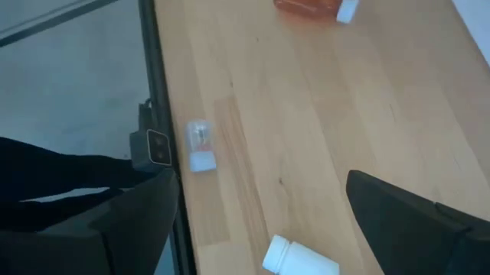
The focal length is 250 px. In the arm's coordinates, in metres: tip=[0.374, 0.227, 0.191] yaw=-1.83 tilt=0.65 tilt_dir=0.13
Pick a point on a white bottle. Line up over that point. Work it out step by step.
White bottle: at (300, 259)
Spot straight below the gripper: (299, 191)
Gap right in the picture ≈ 0.000 m
Gap up in the picture ≈ -0.068 m
Picture right, in the arm's axes = (cos(yaw), sin(yaw)) = (cos(-1.83), sin(-1.83)) = (-0.256, -0.967)
Picture up, in the arm's axes = (-sin(yaw), cos(yaw)) = (0.967, -0.256)
Move = gap right × picture right + gap up × picture up = 0.000 × (-0.256, -0.967) + (-0.068) × (0.967, -0.256) = (-0.066, 0.017) m
Goal = tip + move = (0.374, 0.227) + (-0.066, 0.017) = (0.308, 0.244) m
Length of the move = √((-0.066)² + 0.017²) = 0.068 m
Lined up already (within 0.02 m)? 0.068 ≥ 0.02, so no
